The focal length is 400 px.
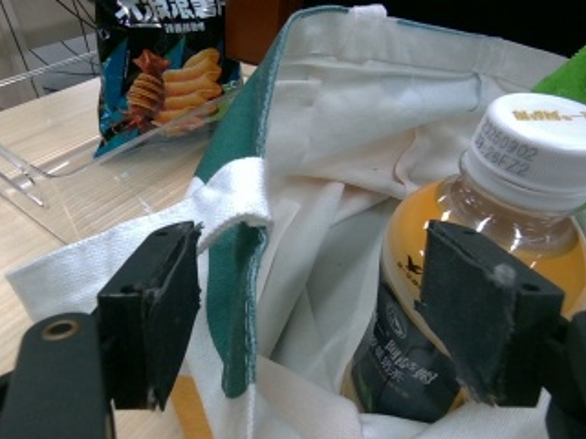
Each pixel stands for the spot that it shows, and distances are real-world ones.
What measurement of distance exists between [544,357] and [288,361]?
0.559 ft

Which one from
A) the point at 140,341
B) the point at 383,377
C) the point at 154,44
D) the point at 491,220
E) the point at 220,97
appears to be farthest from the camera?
the point at 220,97

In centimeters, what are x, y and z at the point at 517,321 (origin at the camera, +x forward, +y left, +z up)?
(6.6, -3.7, -1.7)

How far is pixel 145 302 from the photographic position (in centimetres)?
6.5

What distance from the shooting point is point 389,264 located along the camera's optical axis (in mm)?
129

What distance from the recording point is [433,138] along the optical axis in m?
0.304

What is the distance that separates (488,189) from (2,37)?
68.17 inches

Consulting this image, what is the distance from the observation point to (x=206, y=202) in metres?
0.106

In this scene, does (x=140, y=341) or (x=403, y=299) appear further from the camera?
(x=403, y=299)

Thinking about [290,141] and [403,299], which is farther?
[290,141]

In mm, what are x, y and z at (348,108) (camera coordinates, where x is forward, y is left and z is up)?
(255, -36, 71)

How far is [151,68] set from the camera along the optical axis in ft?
1.014

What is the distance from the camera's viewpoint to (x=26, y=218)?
0.302 m

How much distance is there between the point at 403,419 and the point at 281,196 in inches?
7.31

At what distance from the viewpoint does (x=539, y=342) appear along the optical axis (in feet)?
0.220

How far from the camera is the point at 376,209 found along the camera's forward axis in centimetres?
32.2

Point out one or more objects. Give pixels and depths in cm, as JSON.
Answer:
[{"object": "orange bottle", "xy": [524, 183], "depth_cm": 9.6}]

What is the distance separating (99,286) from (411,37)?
230mm
